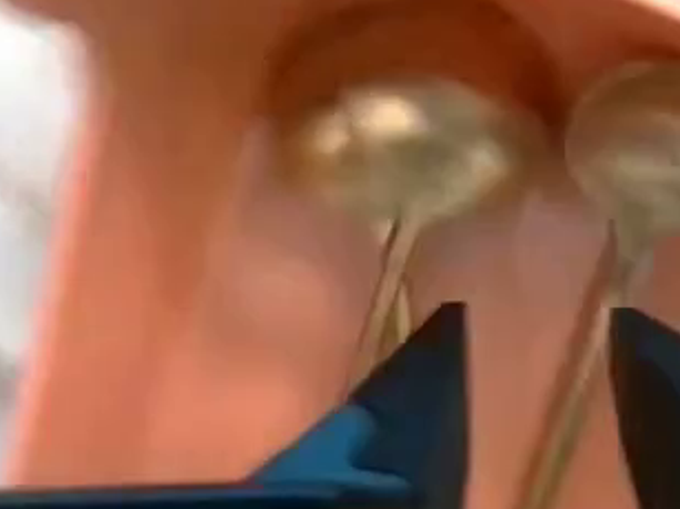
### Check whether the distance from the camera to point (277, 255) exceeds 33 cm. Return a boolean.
False

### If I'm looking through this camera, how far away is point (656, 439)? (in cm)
7.8

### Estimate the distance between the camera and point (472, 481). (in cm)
18.2

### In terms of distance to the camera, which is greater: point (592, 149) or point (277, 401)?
point (277, 401)

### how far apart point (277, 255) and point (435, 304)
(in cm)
3.7

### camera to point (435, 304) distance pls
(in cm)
16.7

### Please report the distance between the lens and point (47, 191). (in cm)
17.3

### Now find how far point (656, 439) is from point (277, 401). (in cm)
11.5

